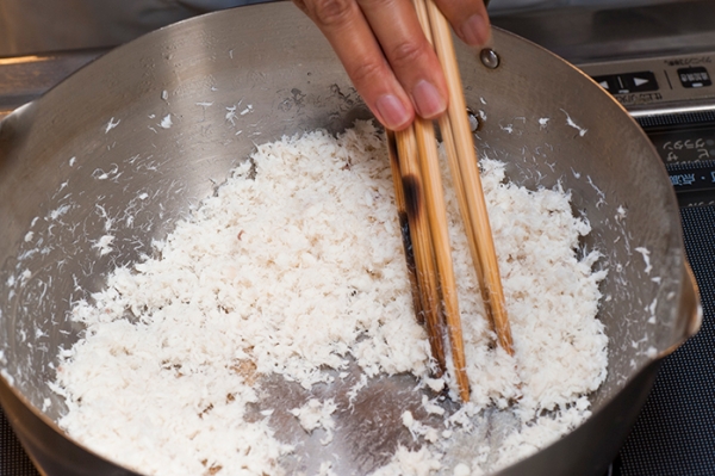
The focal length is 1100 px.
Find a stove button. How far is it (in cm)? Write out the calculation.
Position in the image: (628, 82)
Edges: (596, 81), (657, 82)
Size in the image = √((657 − 596)² + (82 − 81)²) = 61 px
Real size ≈ 4.1 cm
Depth = focal length × real size / size in the image = 1100 × 4.1 / 61 = 73.9 cm
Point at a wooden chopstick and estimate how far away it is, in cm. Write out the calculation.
Position in the image: (422, 243)
Edges: (405, 129), (441, 375)
Size in the image = √((441 − 405)² + (375 − 129)²) = 249 px
Real size ≈ 14.7 cm
Depth = focal length × real size / size in the image = 1100 × 14.7 / 249 = 64.9 cm
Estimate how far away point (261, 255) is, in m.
0.710
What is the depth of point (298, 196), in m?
0.734
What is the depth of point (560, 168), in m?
0.706
